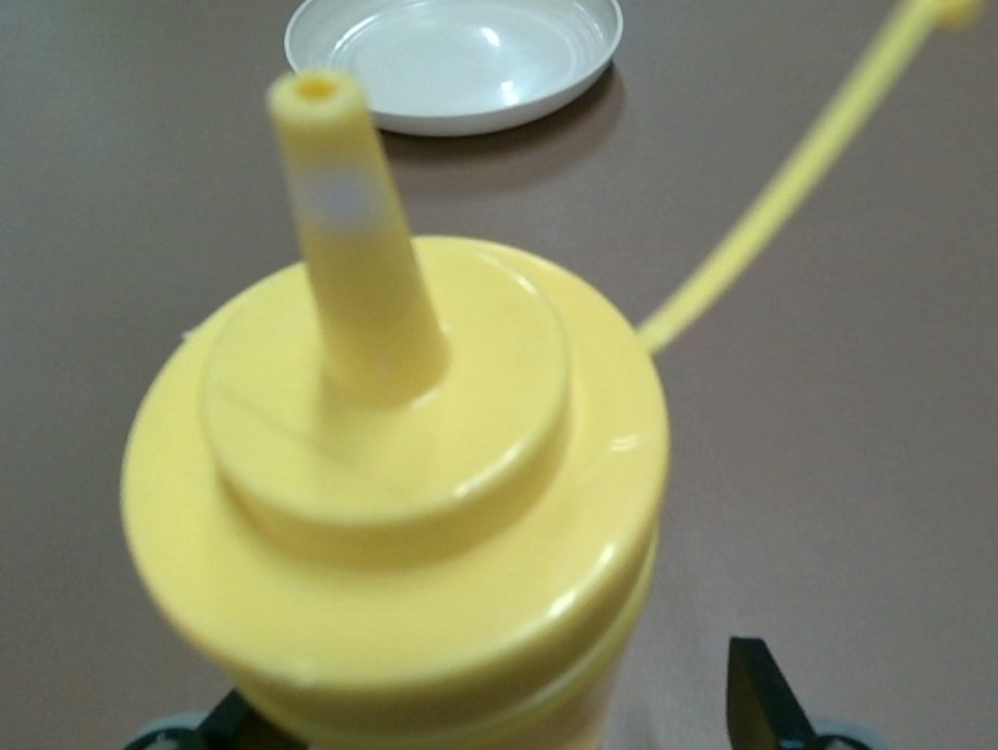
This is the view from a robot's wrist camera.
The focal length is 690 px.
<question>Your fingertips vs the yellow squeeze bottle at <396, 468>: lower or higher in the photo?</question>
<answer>lower</answer>
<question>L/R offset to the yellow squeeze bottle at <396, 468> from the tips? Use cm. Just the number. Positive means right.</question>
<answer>-1.1</answer>
